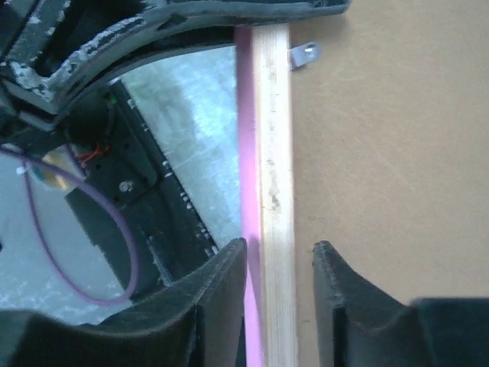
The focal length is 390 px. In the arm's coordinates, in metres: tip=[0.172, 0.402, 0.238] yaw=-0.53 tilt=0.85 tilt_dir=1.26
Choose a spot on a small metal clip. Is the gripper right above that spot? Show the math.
Small metal clip: at (306, 53)
Going straight down, the gripper lands at: (281, 246)
Gap right in the image ≈ 0.004 m
Gap up in the image ≈ 0.082 m
Image right, in the arm's axes = (cos(yaw), sin(yaw)) = (cos(-0.53), sin(-0.53)) = (0.863, -0.506)
Image up, in the arm's axes = (-sin(yaw), cos(yaw)) = (0.506, 0.863)
Move = gap right × image right + gap up × image up = 0.004 × (0.863, -0.506) + 0.082 × (0.506, 0.863) = (0.045, 0.069) m
Target = tip + move = (0.172, 0.402) + (0.045, 0.069) = (0.217, 0.471) m
Length of the move = √(0.045² + 0.069²) = 0.082 m
Lined up (within 0.02 m)? 0.082 ≥ 0.02, so no
